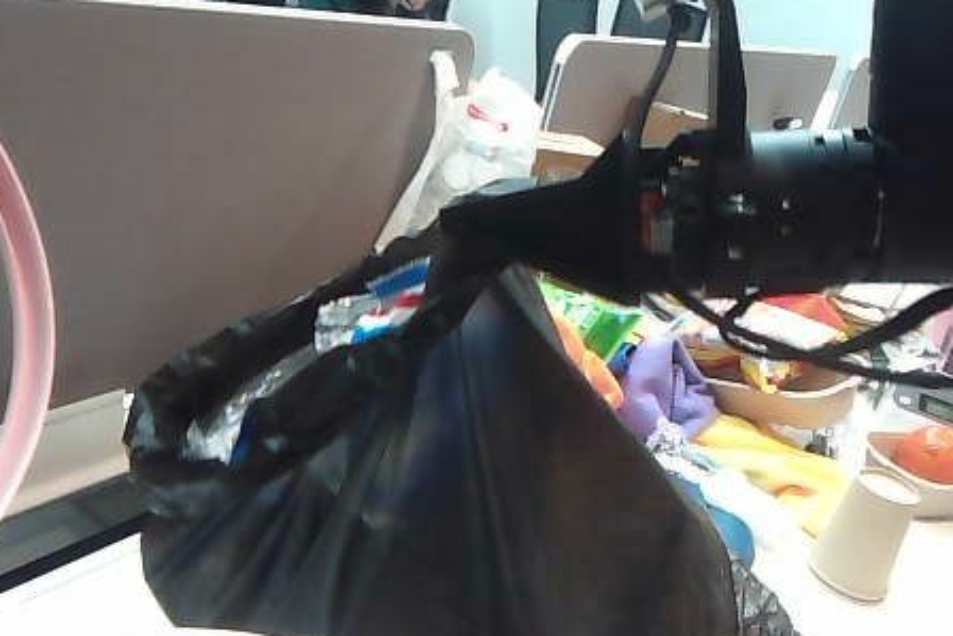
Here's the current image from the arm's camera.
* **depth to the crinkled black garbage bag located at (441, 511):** 0.397 m
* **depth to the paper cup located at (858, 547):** 0.846 m
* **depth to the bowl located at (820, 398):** 0.980 m
